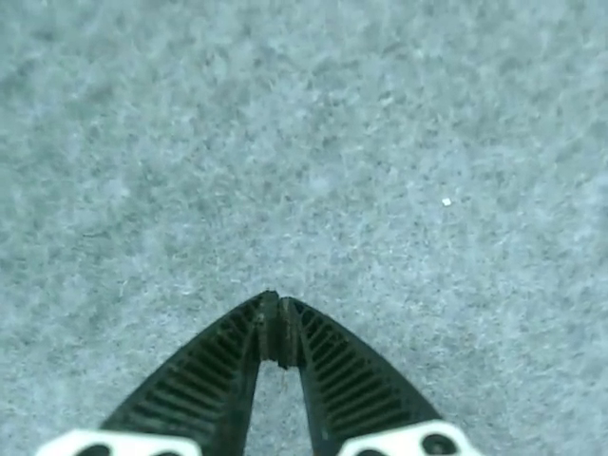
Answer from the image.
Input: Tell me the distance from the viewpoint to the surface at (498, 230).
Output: roughly 127 millimeters
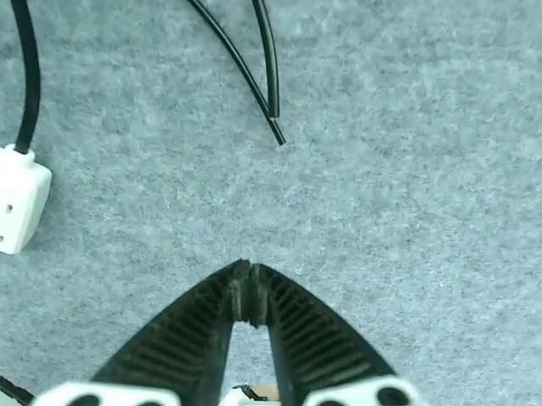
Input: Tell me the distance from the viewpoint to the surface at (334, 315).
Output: roughly 103 millimeters
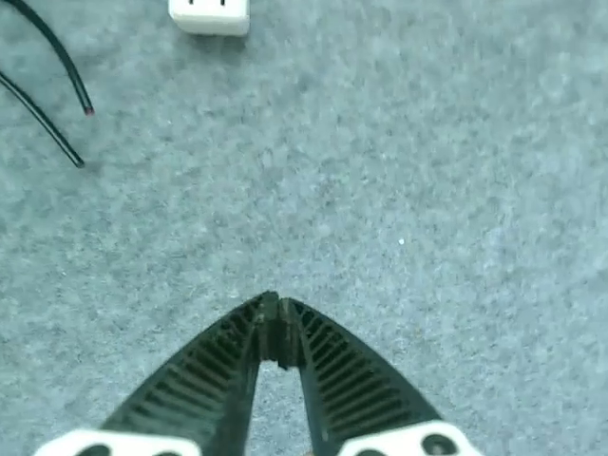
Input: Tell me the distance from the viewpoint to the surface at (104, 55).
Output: roughly 187 millimeters
